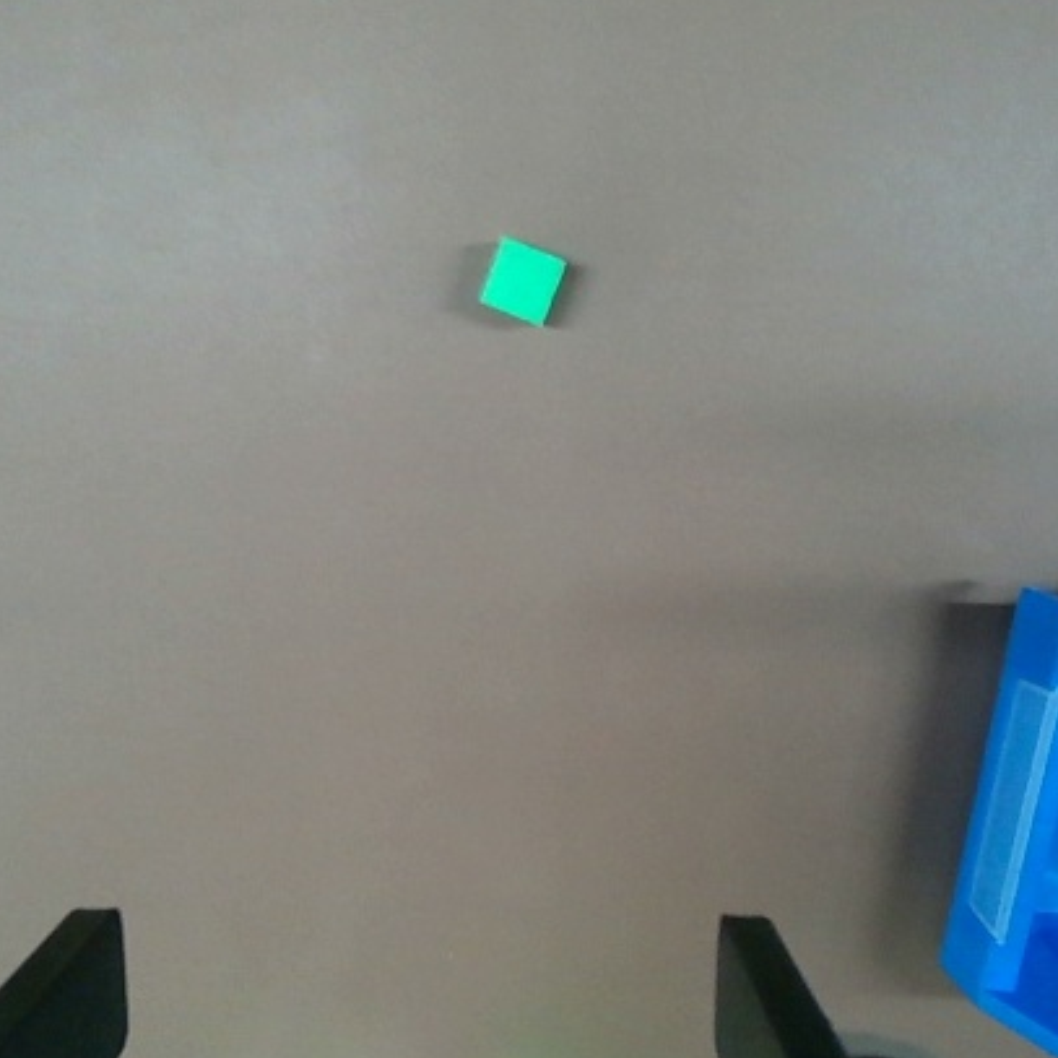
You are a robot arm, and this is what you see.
distance camera the green cube Answer: 53.6 cm.
Please work out how wide the green cube is. Answer: 3.6 cm.
